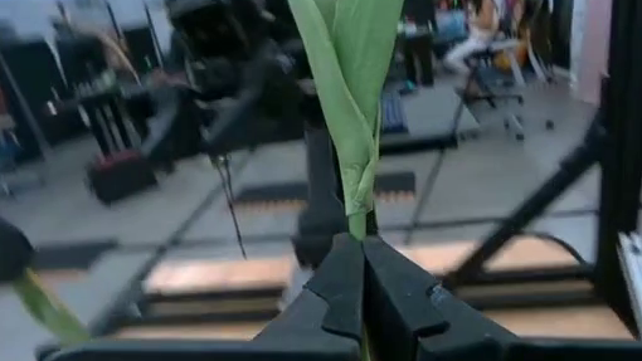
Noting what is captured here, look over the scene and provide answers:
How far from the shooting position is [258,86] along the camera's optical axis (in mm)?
277

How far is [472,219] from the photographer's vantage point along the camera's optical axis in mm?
2545

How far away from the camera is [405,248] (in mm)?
755

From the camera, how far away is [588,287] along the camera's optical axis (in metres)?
0.557

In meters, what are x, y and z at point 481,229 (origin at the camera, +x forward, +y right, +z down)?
(2.437, 0.969, 0.297)

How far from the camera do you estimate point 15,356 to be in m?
2.068

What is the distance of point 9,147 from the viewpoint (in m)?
4.717

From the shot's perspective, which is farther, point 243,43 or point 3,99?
point 3,99

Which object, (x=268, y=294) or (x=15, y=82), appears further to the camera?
(x=15, y=82)

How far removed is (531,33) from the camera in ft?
11.980

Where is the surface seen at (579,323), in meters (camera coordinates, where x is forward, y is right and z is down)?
(0.518, 0.337, 0.187)

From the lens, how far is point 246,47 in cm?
31.2

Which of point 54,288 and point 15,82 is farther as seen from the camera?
point 15,82

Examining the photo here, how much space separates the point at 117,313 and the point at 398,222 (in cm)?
216.3

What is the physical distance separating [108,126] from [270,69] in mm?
4287

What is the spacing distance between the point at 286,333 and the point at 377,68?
3.10 inches

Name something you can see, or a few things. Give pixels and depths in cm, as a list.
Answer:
- leafy stem (353,78): 11.3 cm

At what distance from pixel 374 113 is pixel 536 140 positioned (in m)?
3.909
